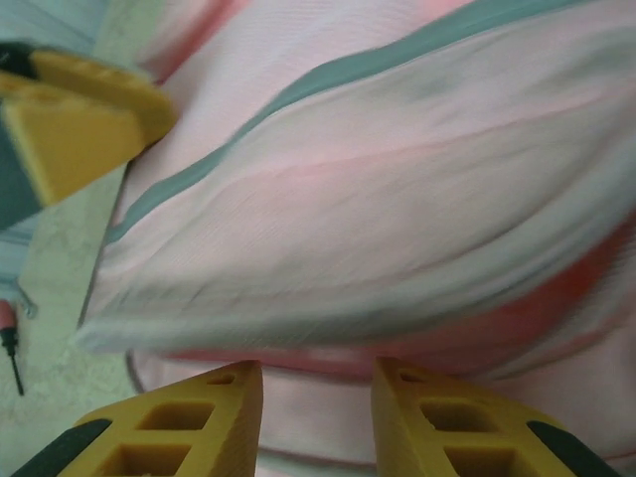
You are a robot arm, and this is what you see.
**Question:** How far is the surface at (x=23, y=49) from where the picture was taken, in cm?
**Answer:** 17.3 cm

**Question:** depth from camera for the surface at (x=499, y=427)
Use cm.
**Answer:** 6.3 cm

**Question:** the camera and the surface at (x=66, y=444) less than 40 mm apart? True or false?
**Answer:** False

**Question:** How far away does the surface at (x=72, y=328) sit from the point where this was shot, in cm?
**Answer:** 43.0 cm

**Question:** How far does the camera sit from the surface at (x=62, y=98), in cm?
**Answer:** 13.7 cm

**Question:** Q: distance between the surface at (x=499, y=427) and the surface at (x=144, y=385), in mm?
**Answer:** 177 mm

